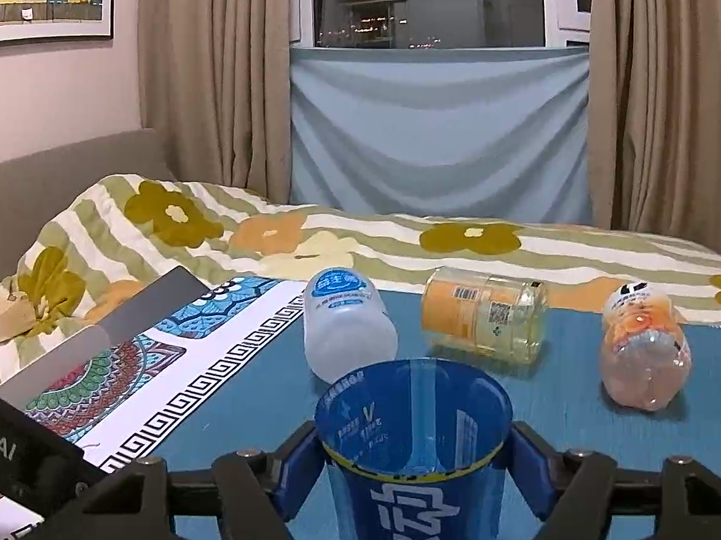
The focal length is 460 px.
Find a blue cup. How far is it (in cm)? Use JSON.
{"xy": [414, 437], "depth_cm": 17.2}
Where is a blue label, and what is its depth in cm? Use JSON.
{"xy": [332, 281], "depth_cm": 31.8}
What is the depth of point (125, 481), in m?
0.08
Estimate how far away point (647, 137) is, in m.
1.27
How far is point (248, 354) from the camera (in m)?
0.35
